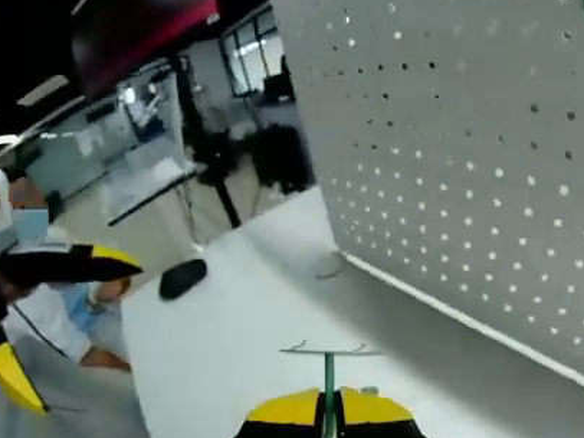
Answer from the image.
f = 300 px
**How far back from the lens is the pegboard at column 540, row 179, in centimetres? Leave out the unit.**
15.4

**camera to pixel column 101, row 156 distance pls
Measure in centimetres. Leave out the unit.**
440.7

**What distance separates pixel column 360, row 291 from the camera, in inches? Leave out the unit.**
14.7

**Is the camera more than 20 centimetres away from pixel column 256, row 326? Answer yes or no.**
yes

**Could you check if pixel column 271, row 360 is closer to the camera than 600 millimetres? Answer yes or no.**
yes

